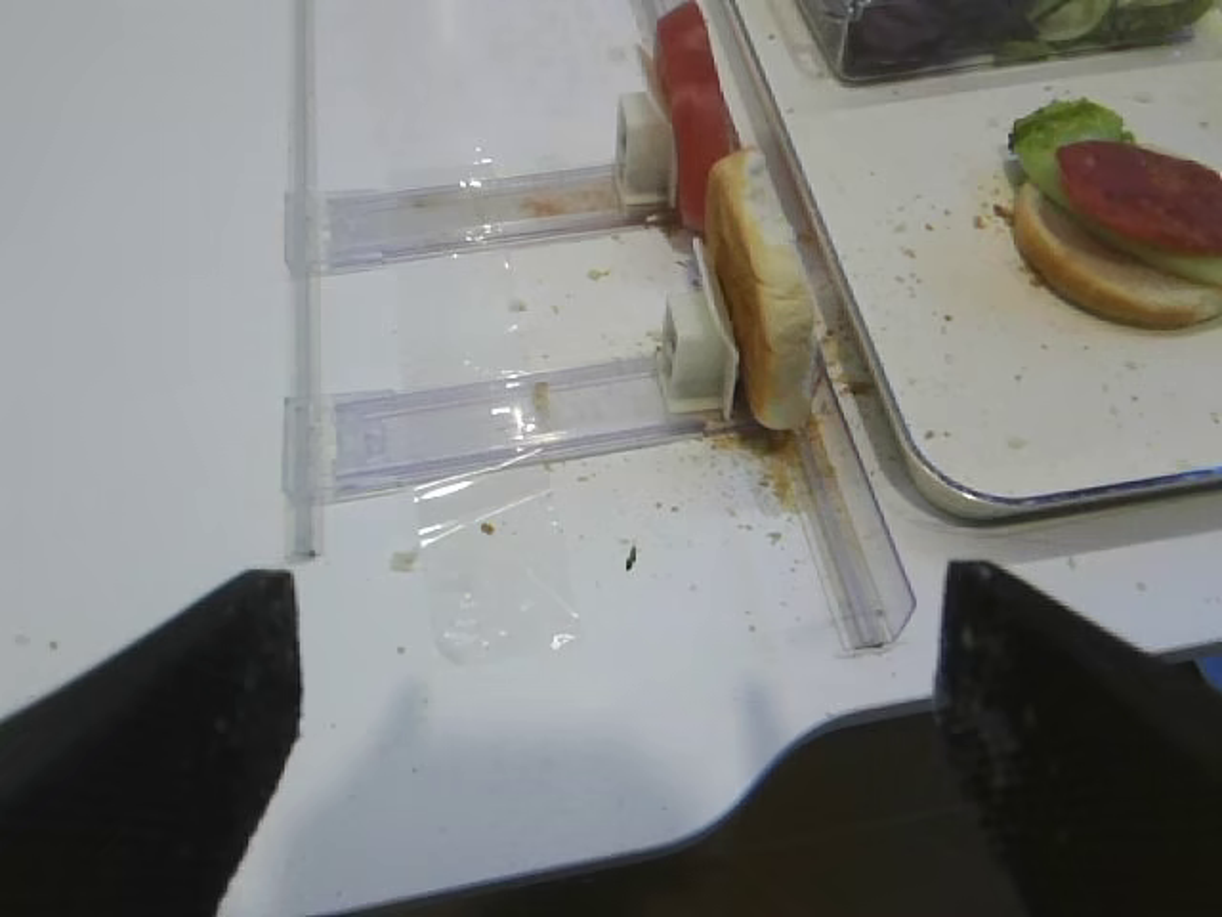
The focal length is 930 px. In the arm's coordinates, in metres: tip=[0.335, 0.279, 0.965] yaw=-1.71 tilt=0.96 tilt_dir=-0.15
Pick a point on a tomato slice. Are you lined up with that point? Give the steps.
Tomato slice: at (1156, 199)
Going straight down, the gripper lands at: (603, 843)
Gap right in the image ≈ 0.198 m
Gap up in the image ≈ 0.206 m
Image right, in the arm's axes = (cos(yaw), sin(yaw)) = (cos(-1.71), sin(-1.71)) = (-0.139, -0.990)
Image up, in the arm's axes = (-sin(yaw), cos(yaw)) = (0.990, -0.139)
Move = gap right * image right + gap up * image up = 0.198 * (-0.139, -0.990) + 0.206 * (0.990, -0.139) = (0.176, -0.225) m
Target = tip + move = (0.335, 0.279) + (0.176, -0.225) = (0.511, 0.054) m
Length of the move = sqrt(0.176^2 + (-0.225)^2) = 0.286 m
Lined up (within 0.02 m)? 0.286 >= 0.02, so no
